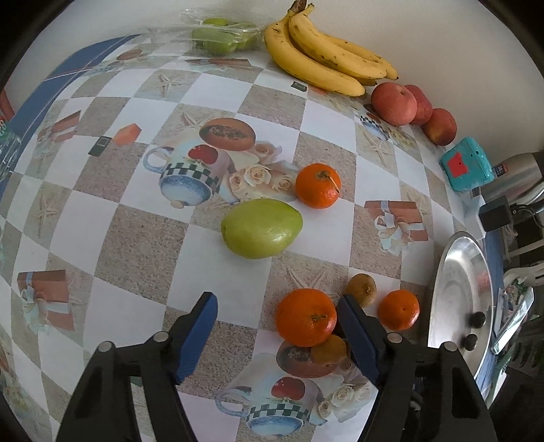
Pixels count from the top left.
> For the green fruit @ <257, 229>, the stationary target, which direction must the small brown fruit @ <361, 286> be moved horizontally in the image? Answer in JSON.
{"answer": "left"}
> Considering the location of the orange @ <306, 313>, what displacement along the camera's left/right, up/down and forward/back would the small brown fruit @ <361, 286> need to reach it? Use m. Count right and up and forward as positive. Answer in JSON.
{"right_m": -0.046, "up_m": -0.009, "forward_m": -0.027}
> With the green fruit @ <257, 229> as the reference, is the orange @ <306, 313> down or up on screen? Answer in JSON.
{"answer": "down"}
